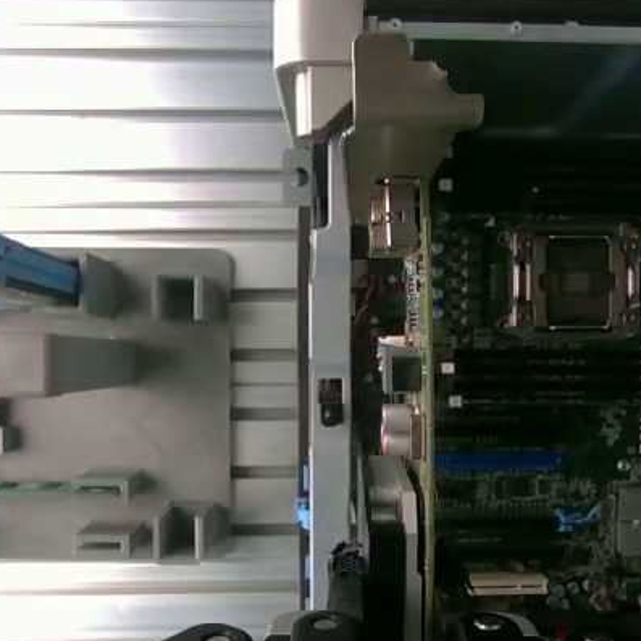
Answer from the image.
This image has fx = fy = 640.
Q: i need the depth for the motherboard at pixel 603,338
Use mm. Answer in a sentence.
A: From the lens, the motherboard at pixel 603,338 is about 415 mm away.
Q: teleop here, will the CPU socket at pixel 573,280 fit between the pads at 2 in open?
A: nope
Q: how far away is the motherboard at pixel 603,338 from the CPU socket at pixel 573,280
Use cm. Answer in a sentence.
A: The distance separating the CPU socket at pixel 573,280 and the motherboard at pixel 603,338 is roughly 4.3 cm.
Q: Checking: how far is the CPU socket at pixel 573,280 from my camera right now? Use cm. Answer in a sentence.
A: The camera sees the CPU socket at pixel 573,280 at a depth of 41.2 cm.
